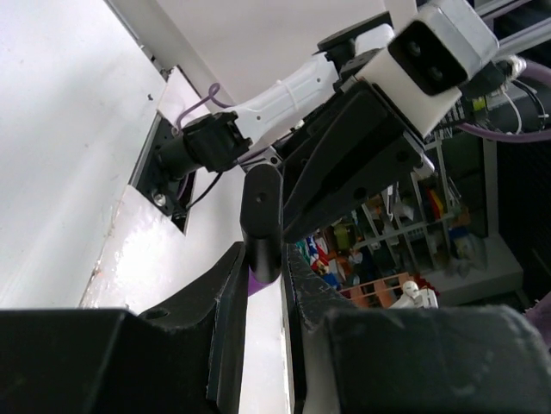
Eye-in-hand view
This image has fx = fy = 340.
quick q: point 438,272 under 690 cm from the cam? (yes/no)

yes

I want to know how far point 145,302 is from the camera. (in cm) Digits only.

42.4

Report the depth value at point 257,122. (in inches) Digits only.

20.3

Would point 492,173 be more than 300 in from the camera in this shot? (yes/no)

no

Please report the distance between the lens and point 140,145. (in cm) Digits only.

53.7

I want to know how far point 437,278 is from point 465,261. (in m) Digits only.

0.462

